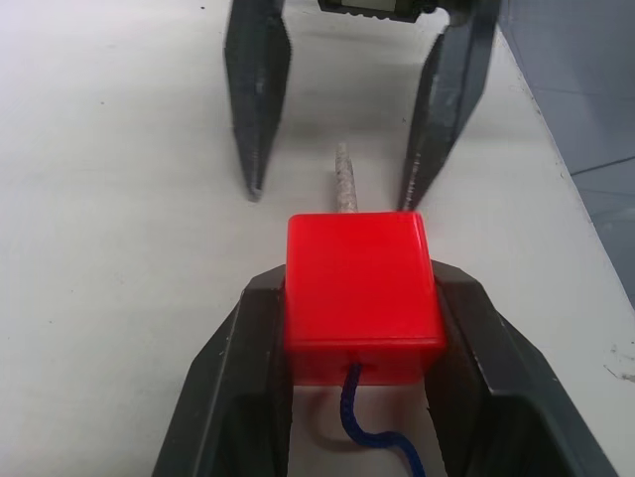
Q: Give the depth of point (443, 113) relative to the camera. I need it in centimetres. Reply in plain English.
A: The range from the camera to point (443, 113) is 10.5 centimetres.
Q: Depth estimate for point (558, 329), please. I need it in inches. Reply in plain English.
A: The z-distance from the camera to point (558, 329) is 4.0 inches.
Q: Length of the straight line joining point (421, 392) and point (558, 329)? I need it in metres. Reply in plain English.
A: Between point (421, 392) and point (558, 329), the distance is 0.044 metres.
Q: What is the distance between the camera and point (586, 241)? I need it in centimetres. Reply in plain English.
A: The depth of point (586, 241) is 11.9 centimetres.
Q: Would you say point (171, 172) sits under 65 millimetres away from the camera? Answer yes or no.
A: no
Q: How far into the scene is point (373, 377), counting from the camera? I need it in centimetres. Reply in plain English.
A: Point (373, 377) is at a depth of 8.3 centimetres.
